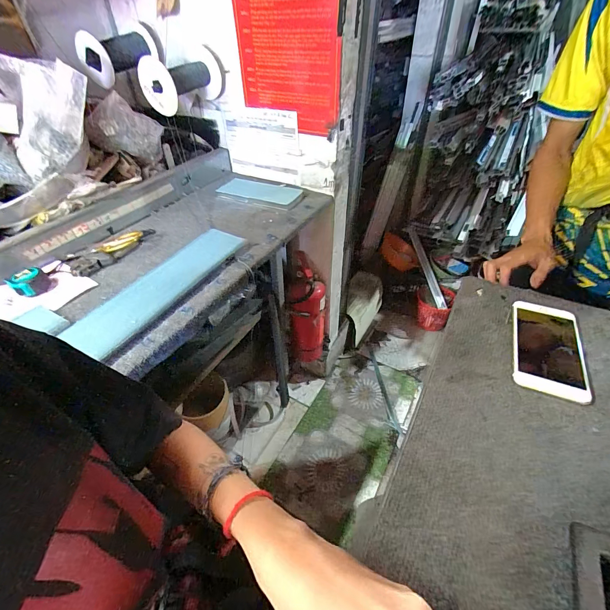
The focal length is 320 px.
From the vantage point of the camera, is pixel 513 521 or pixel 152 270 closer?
pixel 513 521

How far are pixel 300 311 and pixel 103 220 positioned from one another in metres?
0.664

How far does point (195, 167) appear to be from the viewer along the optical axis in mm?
1034

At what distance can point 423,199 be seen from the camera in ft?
5.820

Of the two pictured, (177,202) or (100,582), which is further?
(177,202)

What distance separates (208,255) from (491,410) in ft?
2.110

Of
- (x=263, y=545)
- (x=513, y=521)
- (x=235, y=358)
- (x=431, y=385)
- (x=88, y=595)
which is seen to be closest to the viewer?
(x=88, y=595)

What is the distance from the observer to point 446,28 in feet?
4.073

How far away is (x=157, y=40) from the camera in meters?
0.984

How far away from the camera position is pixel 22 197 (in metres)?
0.723

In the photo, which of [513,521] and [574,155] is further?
[574,155]

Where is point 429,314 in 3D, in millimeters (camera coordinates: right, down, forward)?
(652, 48, 1689)

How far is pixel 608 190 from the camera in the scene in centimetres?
62.5

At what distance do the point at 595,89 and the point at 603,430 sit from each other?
658 mm

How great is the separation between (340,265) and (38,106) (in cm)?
88.7

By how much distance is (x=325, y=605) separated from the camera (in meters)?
0.181

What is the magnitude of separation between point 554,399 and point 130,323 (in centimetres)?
65.4

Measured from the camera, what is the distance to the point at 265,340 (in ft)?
4.234

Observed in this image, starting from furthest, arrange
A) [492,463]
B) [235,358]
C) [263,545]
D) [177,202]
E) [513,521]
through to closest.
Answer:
[235,358] → [177,202] → [492,463] → [513,521] → [263,545]

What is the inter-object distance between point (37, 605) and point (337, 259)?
1054 mm

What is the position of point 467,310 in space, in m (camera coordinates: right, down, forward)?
(0.240, 0.008, 0.475)

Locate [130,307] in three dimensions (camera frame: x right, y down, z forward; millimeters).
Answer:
(-345, 5, 637)

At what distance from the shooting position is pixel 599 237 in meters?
0.666
